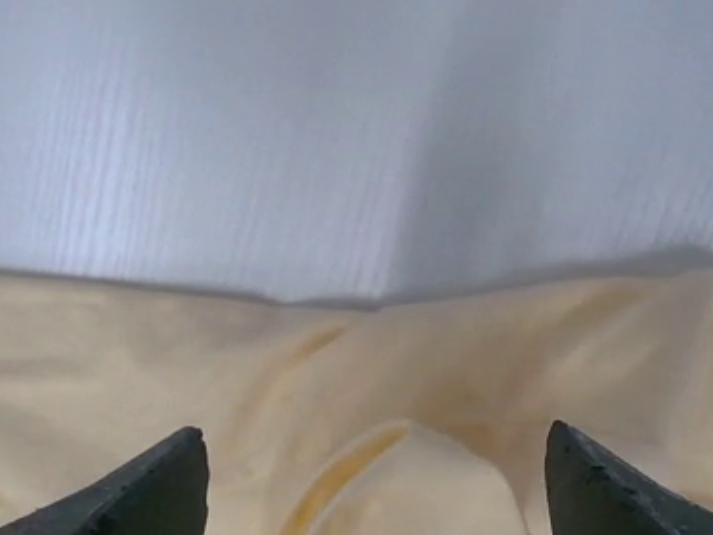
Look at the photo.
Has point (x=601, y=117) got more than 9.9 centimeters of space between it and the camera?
yep
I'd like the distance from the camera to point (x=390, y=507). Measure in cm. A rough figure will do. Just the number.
24
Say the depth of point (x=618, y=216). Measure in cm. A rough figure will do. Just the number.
23
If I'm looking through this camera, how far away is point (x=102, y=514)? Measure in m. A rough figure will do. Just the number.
0.09
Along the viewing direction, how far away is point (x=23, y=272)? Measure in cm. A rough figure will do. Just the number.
28
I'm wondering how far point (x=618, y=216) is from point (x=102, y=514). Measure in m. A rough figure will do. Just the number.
0.18
